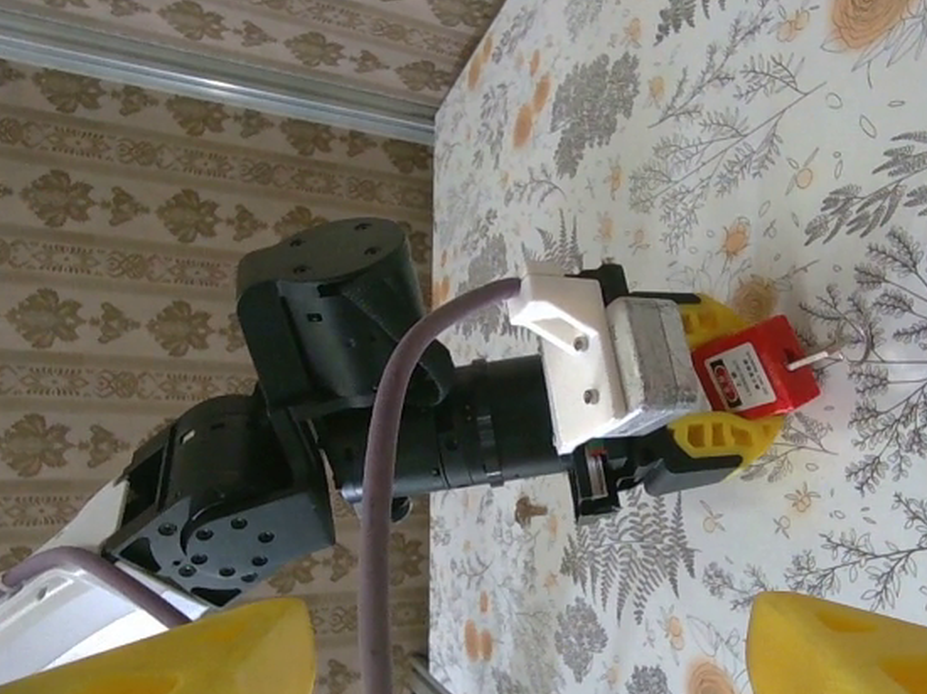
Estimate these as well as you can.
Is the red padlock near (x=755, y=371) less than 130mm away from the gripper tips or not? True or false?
False.
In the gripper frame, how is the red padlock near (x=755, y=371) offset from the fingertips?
Right by 99mm, down by 44mm and forward by 182mm.
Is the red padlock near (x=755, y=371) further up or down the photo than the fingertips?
Up.
